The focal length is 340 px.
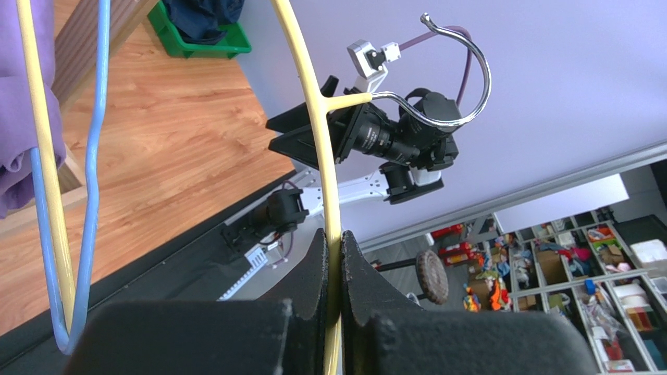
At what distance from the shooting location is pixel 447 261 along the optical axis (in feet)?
13.119

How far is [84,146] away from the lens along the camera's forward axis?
544 mm

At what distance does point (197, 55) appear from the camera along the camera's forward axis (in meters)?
0.809

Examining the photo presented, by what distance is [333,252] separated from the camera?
0.383ft

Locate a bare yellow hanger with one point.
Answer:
(334,187)

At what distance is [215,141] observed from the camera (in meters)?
0.778

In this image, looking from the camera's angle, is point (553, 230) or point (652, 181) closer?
point (652, 181)

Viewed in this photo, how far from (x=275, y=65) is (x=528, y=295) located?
4.812 metres

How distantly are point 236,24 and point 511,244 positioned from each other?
5.721m

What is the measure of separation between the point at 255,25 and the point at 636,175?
5.614 m

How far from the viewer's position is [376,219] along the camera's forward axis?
1009 mm

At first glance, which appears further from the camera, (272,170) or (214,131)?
(272,170)

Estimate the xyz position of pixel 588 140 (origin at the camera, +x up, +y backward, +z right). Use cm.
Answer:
(11.0, -72.5, 54.3)

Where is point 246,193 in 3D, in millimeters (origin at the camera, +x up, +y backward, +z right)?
(-6, -802, -217)

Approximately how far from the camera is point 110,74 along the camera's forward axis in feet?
2.050

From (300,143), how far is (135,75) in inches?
18.69

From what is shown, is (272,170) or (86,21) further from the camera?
(272,170)

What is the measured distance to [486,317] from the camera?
0.033m
